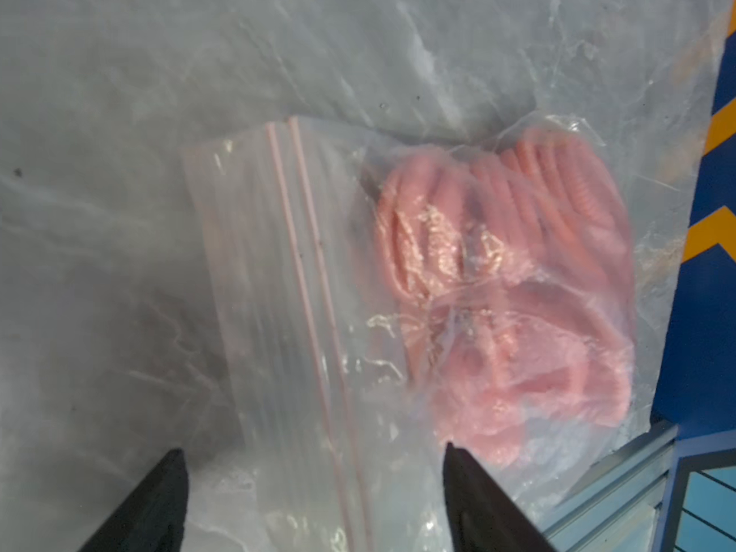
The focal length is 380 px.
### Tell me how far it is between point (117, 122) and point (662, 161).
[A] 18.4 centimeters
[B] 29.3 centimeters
[B] 29.3 centimeters

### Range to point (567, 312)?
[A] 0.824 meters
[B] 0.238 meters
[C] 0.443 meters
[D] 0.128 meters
[D] 0.128 meters

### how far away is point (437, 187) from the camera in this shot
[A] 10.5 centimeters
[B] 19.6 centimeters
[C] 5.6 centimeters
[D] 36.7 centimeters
[A] 10.5 centimeters

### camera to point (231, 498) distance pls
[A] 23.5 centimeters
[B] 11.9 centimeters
[B] 11.9 centimeters

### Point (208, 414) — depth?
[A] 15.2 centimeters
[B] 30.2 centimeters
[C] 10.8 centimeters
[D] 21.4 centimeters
[C] 10.8 centimeters

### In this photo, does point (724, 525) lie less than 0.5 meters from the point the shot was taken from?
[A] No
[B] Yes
[B] Yes

